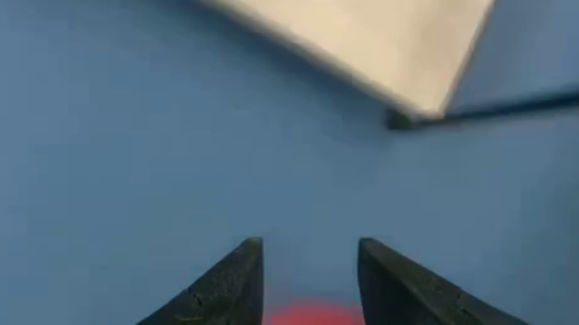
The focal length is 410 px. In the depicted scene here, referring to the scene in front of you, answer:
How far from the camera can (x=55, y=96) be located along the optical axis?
0.22m

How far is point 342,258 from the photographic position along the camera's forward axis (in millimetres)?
255

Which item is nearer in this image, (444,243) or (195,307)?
(195,307)

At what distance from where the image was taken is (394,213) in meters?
0.26

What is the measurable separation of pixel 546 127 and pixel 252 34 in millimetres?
212

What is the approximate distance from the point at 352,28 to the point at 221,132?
0.09m

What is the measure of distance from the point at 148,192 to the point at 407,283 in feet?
0.60

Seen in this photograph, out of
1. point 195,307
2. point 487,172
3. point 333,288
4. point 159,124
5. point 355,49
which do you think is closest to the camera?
point 195,307

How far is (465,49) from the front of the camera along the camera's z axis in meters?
0.22

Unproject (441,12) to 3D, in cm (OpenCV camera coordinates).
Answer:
(7.9, -7.8, 22.0)

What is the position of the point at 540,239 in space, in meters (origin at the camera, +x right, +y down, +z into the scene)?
(0.175, 0.054, 0.289)

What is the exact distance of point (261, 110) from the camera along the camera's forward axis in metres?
0.24

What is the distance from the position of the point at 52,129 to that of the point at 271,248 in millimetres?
139

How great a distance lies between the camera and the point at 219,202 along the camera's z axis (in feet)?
0.78

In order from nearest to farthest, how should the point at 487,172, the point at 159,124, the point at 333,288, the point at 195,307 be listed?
the point at 195,307
the point at 159,124
the point at 333,288
the point at 487,172

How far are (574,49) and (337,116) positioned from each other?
182 mm

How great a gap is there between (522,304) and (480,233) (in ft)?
0.20

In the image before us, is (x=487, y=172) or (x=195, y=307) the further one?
(x=487, y=172)

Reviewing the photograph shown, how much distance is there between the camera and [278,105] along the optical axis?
9.70 inches

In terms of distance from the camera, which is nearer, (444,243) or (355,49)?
(355,49)

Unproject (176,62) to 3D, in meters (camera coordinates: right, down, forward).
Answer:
(-0.064, -0.056, 0.233)

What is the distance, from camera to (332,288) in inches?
9.98

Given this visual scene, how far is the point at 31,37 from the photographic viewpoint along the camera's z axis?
0.21m
